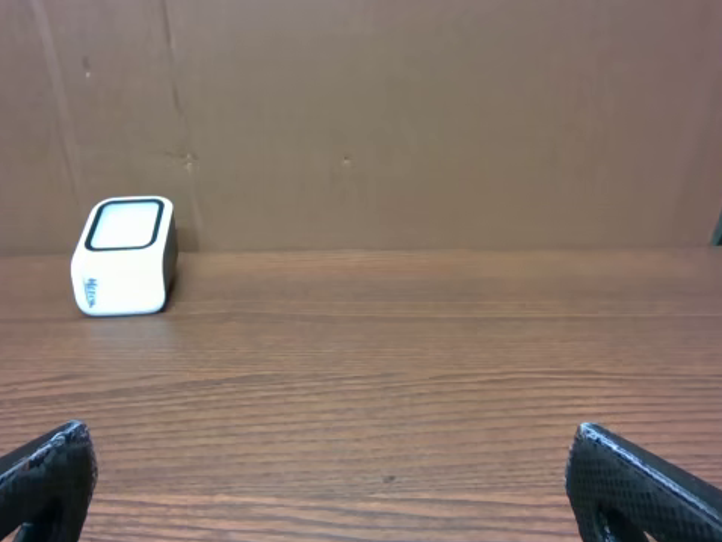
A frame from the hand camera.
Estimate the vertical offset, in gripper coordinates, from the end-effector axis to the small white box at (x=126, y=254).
down by 11.6 centimetres
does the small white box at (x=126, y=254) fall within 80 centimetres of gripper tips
yes
